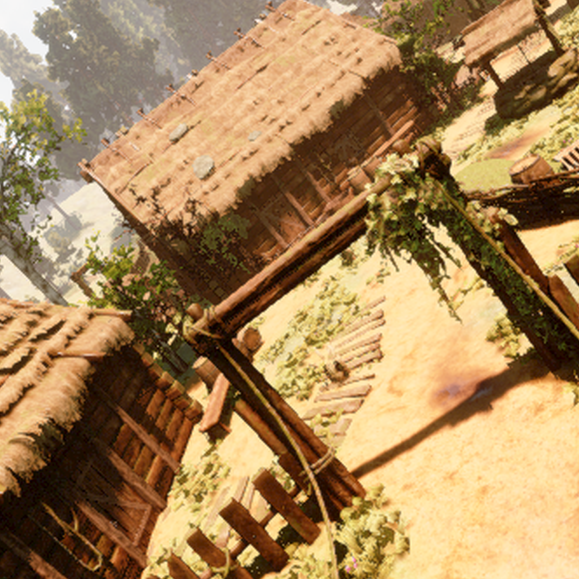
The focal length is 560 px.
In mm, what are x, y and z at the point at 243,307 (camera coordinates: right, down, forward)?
(-599, 231, 7121)

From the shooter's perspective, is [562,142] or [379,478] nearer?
[379,478]

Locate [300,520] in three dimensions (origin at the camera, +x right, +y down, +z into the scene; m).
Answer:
(0.15, 3.33, 8.07)

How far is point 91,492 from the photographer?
10.8 meters

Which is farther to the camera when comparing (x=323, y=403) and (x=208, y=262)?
(x=208, y=262)

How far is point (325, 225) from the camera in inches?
269

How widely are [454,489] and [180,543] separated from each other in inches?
225

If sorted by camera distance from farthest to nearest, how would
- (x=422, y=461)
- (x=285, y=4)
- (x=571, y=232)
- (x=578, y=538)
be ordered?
(x=285, y=4), (x=571, y=232), (x=422, y=461), (x=578, y=538)

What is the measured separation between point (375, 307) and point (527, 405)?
5.87m

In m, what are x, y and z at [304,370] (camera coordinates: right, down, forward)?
(0.32, 1.85, 12.81)

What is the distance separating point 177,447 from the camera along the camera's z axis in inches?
537

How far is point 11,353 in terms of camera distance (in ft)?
39.4

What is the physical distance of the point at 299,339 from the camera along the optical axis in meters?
14.5

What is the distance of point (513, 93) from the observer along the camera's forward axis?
16412 millimetres

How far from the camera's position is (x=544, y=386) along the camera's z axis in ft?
25.2

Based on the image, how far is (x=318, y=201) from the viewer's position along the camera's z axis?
2246 centimetres

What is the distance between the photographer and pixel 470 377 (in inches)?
355

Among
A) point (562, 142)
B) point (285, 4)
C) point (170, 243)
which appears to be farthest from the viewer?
point (285, 4)

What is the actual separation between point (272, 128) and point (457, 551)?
18.0 meters

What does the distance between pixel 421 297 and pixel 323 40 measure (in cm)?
1523

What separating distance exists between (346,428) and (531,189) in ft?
18.6

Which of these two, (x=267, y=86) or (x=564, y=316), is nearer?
(x=564, y=316)

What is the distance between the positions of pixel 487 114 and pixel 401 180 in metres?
15.2
